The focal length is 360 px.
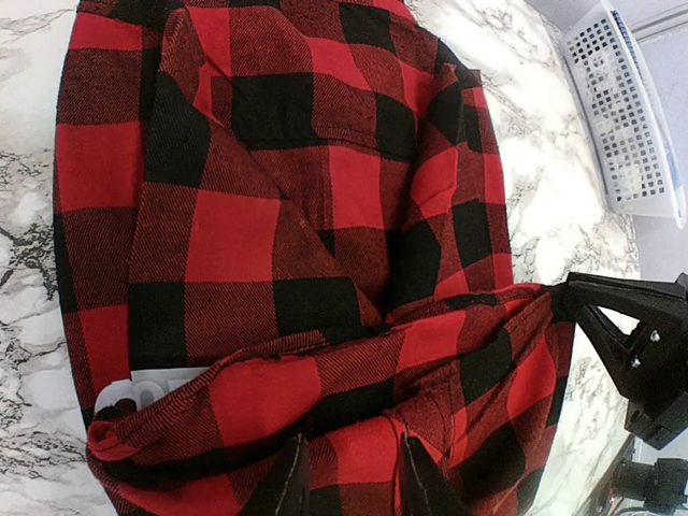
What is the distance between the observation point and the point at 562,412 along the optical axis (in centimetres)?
30.2

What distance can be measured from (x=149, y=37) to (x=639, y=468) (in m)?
0.744

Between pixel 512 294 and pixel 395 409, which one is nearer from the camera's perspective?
pixel 395 409

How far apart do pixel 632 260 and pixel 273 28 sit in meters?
0.616

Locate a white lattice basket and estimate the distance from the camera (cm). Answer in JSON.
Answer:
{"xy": [629, 117], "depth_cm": 34.9}

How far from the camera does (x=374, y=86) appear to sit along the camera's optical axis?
7.32 inches

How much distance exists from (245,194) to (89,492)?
145 millimetres

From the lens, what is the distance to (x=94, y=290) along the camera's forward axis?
112 mm

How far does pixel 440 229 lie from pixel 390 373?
0.255 feet

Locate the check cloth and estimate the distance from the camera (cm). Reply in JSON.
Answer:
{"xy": [355, 366], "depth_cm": 13.6}

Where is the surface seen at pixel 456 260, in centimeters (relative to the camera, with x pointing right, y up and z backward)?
(6.3, 0.3, -21.0)

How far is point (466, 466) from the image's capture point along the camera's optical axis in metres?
0.179

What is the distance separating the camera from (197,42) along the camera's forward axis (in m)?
0.118

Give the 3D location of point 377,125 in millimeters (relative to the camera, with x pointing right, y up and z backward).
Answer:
(15, 74, -183)

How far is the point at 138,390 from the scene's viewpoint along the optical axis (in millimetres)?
114

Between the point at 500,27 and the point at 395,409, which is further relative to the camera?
the point at 500,27

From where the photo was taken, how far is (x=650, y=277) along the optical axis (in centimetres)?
50.6

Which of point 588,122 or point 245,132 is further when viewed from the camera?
point 588,122

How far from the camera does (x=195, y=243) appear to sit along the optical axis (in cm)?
12.3
